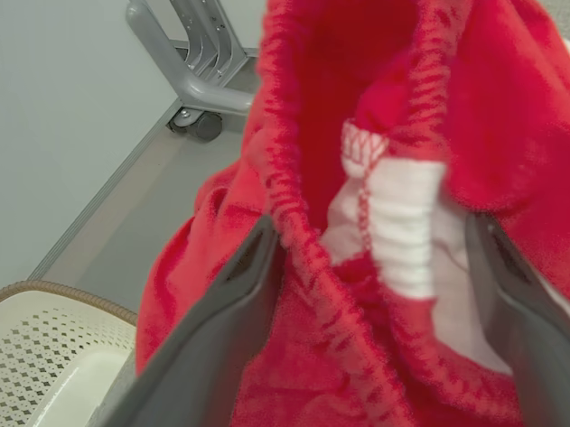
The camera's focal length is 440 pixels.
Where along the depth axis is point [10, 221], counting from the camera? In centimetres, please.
~63.7 centimetres

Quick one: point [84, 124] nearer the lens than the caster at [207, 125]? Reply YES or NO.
YES

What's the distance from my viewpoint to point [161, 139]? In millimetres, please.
~863 millimetres

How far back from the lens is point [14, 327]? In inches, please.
~23.8 inches

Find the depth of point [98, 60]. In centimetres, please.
~66.5 centimetres

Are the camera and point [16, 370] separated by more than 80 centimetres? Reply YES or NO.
NO

